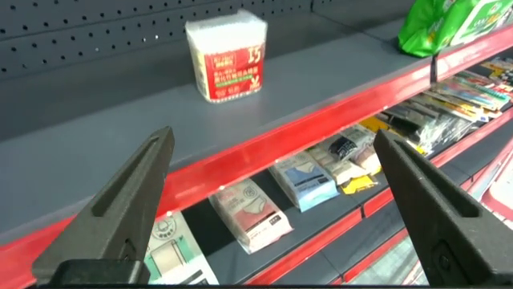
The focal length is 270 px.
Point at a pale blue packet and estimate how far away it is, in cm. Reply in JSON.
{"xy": [305, 181], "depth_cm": 72.5}
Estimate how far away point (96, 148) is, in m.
0.30
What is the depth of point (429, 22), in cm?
41.2
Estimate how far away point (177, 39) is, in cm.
51.6
